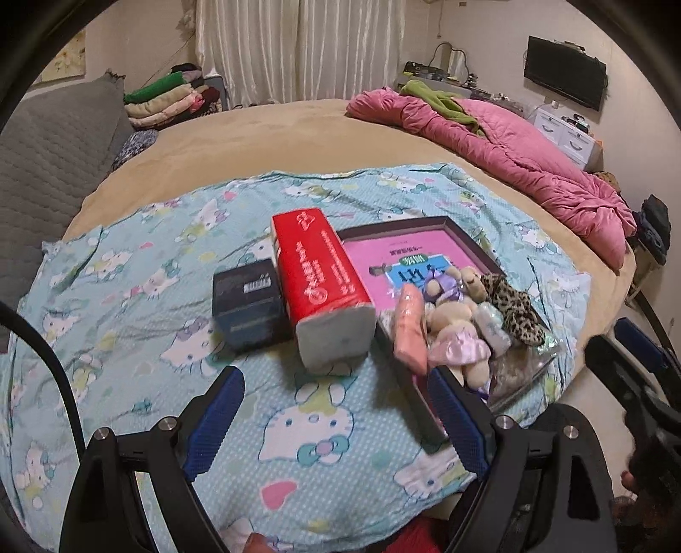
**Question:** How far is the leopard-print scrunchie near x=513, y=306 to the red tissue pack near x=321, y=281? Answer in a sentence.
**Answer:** The distance from the leopard-print scrunchie near x=513, y=306 to the red tissue pack near x=321, y=281 is 201mm.

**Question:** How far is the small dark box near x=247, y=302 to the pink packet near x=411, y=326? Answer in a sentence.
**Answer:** The distance from the small dark box near x=247, y=302 to the pink packet near x=411, y=326 is 162mm.

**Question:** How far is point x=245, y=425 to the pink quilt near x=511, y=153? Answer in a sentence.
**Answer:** The distance from point x=245, y=425 to the pink quilt near x=511, y=153 is 1019mm.

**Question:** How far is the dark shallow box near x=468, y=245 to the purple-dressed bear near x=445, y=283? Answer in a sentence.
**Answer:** The distance from the dark shallow box near x=468, y=245 to the purple-dressed bear near x=445, y=283 is 143mm.

